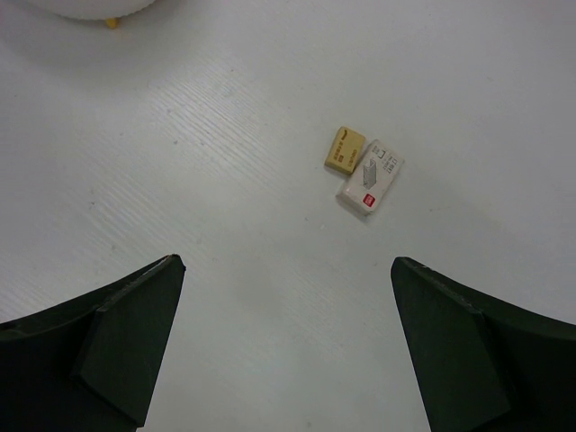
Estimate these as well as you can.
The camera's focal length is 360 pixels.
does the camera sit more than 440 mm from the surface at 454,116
No.
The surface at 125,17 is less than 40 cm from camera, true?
Yes.
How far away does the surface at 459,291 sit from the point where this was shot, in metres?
0.100 m or so.
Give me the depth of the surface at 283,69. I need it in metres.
About 0.289 m.
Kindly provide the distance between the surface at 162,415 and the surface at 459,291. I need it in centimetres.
They're about 22.8 cm apart.
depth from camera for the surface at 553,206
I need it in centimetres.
Depth: 31.9 cm.
